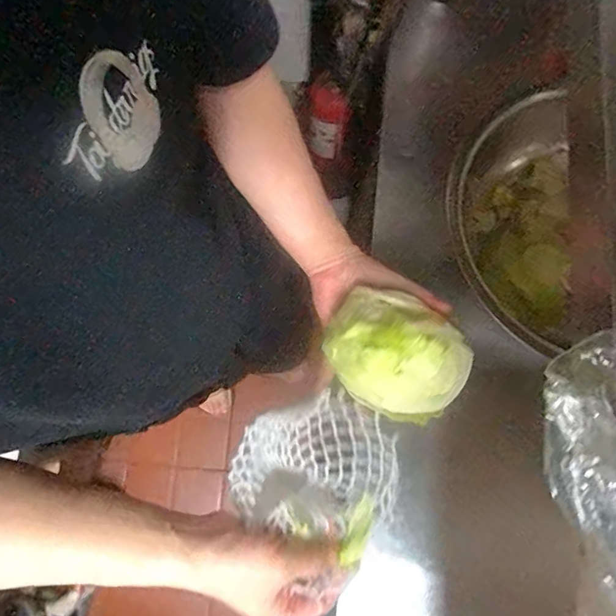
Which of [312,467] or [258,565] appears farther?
[312,467]

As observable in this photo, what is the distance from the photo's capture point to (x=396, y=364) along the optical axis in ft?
1.299

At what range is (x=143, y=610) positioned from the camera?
1453 mm

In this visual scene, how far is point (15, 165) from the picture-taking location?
41.5cm

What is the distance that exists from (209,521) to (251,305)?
23.8 centimetres

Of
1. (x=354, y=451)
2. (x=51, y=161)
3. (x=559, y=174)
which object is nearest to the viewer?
(x=51, y=161)

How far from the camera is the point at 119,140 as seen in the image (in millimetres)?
240

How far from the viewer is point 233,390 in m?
1.447

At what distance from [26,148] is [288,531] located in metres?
0.423

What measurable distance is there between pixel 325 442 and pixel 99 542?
0.222m

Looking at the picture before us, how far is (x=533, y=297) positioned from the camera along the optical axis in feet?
2.231

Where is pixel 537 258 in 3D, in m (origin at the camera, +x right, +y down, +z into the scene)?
(0.319, -0.070, 0.667)

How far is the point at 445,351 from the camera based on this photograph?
0.416 m

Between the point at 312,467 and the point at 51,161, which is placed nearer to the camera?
the point at 51,161

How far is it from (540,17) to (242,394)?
1.157 metres

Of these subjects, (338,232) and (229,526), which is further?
(338,232)

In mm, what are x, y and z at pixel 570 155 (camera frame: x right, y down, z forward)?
(343, -201, 624)

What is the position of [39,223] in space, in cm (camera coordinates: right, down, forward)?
(-25.9, -8.2, 43.7)

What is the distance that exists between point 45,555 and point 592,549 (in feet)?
1.254

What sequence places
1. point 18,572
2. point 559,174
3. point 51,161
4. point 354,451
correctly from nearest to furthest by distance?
point 18,572, point 51,161, point 354,451, point 559,174

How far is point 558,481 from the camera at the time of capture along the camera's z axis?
228 millimetres

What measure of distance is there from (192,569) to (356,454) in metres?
0.184

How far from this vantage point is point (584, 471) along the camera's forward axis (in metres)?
0.219
